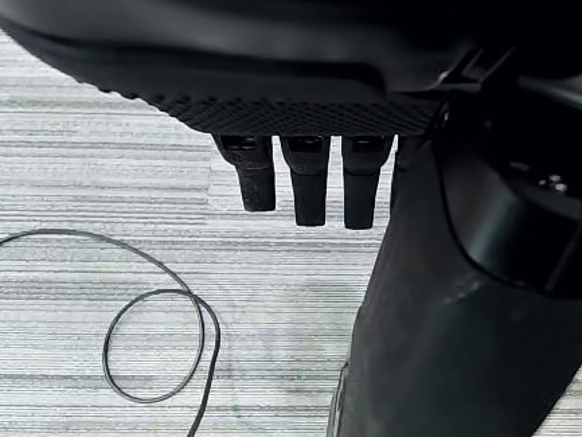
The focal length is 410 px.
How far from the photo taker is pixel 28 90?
0.676m

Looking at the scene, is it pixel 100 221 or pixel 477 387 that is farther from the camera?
pixel 100 221

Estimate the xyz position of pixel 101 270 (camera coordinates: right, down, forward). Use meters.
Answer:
(-0.256, 0.071, 0.597)

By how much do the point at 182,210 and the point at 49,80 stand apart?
0.993 feet

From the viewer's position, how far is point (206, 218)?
0.600 meters

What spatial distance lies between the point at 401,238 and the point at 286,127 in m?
0.039

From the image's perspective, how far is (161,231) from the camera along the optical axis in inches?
23.71

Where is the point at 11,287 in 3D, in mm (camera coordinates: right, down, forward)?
(-372, 92, 603)

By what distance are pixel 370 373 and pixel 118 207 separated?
60.1cm

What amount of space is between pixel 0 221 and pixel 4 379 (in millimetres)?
214

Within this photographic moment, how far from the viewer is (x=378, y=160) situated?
145mm

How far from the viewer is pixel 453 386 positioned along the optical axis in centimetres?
6.3

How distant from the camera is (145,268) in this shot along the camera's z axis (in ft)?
1.943

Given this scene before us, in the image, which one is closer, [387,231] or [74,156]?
[387,231]

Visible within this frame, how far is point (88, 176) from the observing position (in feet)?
2.076

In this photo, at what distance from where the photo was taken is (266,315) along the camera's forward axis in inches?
22.05

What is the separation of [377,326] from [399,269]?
13 mm

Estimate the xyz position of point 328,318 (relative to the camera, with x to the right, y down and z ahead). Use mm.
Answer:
(52, 135, 550)

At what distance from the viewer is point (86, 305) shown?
58.7 cm

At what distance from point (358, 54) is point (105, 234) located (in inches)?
24.32

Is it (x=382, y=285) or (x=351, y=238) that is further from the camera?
(x=351, y=238)
